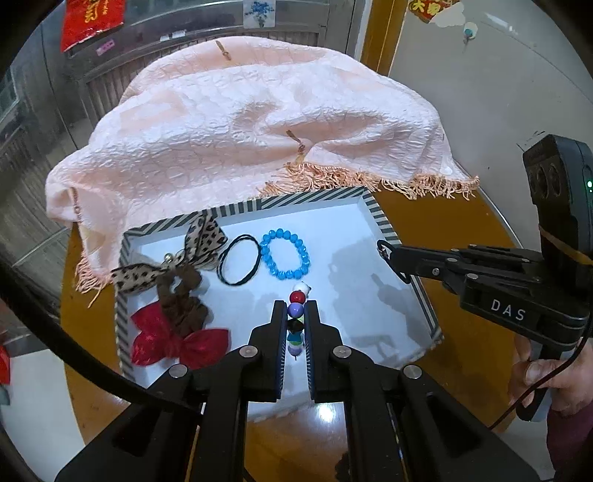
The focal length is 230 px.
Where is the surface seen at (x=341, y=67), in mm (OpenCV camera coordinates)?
(94, -380, 360)

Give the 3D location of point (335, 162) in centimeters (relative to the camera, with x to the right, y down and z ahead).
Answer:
(6.3, -14.1, 35.0)

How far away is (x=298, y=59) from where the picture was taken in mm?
361

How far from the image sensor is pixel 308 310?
0.358 feet

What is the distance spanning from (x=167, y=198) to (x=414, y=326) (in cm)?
38.1

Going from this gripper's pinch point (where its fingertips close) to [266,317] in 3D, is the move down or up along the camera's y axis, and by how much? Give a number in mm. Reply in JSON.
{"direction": "down", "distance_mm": 37}

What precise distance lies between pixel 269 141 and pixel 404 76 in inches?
20.41

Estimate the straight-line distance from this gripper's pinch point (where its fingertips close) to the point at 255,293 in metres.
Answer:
0.12

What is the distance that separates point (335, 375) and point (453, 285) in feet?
0.30

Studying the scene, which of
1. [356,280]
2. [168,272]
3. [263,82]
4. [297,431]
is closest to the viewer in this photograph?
[297,431]

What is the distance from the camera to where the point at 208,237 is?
240 mm

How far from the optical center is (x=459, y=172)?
0.42 m

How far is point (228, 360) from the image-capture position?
0.07 meters

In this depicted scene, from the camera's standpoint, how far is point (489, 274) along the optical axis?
95mm

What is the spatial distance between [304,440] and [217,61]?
61.5cm

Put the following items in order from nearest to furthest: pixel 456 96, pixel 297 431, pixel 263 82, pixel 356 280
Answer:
pixel 297 431, pixel 356 280, pixel 263 82, pixel 456 96

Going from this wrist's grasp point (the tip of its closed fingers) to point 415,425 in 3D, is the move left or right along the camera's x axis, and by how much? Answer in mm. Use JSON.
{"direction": "right", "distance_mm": 34}

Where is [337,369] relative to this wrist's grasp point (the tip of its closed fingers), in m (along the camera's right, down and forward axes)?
(0.015, 0.008, -0.057)

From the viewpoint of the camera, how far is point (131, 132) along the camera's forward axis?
208mm

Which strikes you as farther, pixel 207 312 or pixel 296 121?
pixel 296 121

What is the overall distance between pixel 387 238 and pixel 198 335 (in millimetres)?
248

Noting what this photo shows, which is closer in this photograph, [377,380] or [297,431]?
[377,380]

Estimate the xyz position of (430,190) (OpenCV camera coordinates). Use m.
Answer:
(0.253, -0.111, 0.369)

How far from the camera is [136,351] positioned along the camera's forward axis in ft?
0.53

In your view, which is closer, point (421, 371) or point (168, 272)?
point (421, 371)

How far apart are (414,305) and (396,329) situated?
0.04 metres

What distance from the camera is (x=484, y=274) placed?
98mm
